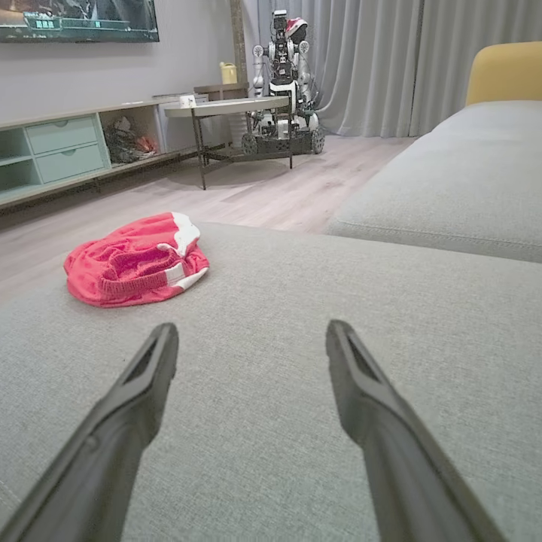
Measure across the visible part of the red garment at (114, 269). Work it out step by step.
Actual size ≈ 15.5 cm
Edges: (67, 283), (197, 246)
Apparent size = √((197 - 67)² + (283 - 246)²) = 135 px
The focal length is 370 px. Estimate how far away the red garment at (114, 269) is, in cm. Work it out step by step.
Depth = focal length × actual size / apparent size = 370 × 15.5 / 135 = 42.5 cm
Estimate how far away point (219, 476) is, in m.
0.228
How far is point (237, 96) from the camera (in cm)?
319.2
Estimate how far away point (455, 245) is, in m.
0.596
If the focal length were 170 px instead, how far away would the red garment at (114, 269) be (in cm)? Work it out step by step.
Depth = focal length × actual size / apparent size = 170 × 15.5 / 135 = 19.5 cm
